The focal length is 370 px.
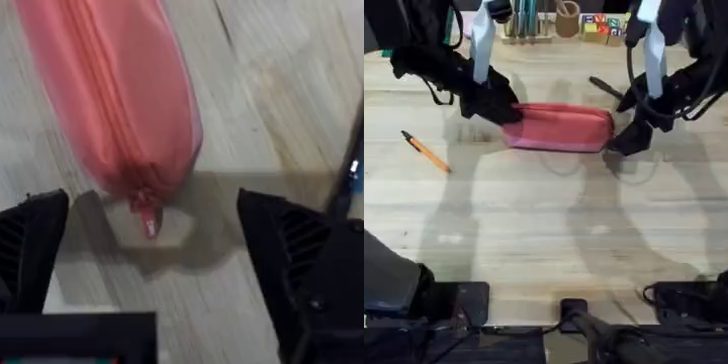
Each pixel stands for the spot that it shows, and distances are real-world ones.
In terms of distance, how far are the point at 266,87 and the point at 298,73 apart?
0.021 meters

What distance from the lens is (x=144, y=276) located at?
24.7cm

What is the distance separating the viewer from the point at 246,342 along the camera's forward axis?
0.809 feet

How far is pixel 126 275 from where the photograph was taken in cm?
24.7

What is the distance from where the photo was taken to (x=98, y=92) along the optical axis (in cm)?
16.0

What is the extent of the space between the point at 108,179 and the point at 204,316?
126mm

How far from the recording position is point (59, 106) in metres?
0.178

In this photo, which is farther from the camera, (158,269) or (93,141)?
(158,269)

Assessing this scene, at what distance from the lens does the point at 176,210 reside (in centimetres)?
24.3

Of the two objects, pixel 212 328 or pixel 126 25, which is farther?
pixel 212 328

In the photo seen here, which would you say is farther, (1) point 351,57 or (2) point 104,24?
(1) point 351,57

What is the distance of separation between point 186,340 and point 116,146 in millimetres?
151

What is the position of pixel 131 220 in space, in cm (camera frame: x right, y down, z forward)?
(-3.4, 2.6, 24.5)

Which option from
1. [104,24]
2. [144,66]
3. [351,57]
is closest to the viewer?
[104,24]

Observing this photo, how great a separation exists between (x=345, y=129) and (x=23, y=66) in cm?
21.2

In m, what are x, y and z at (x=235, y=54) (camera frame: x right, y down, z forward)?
(0.034, -0.081, 0.235)

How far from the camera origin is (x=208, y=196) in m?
0.242

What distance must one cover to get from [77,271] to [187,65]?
15.6 centimetres

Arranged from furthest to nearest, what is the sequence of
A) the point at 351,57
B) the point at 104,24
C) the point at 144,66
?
the point at 351,57 → the point at 144,66 → the point at 104,24

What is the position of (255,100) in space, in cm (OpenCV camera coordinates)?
(4.6, -5.1, 23.7)

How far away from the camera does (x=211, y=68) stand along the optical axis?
9.32 inches

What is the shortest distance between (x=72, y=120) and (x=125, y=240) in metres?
0.102

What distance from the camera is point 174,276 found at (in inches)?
9.69
